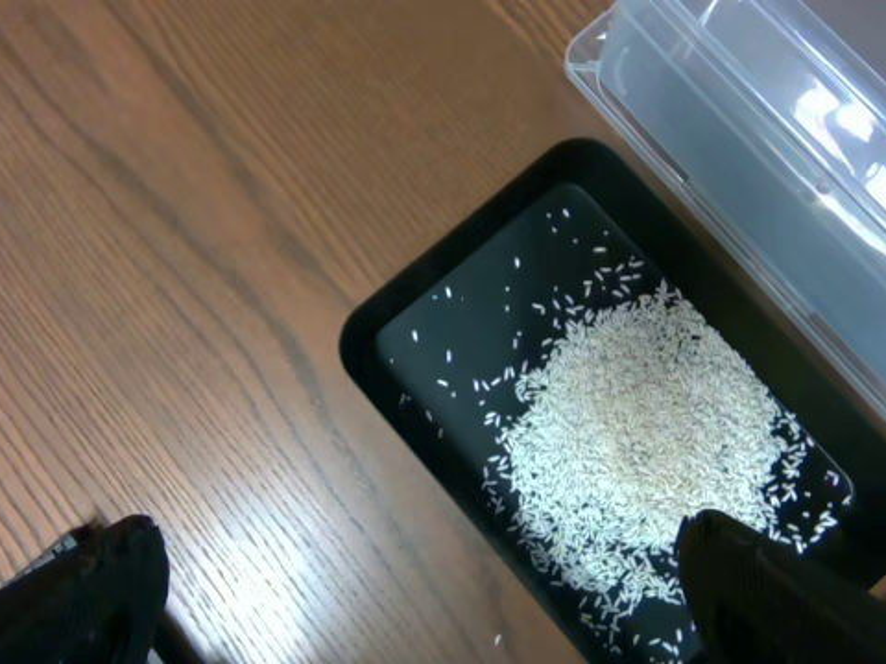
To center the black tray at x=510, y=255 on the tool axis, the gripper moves 55 millimeters right and 43 millimeters down.
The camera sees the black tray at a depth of 355 millimeters.
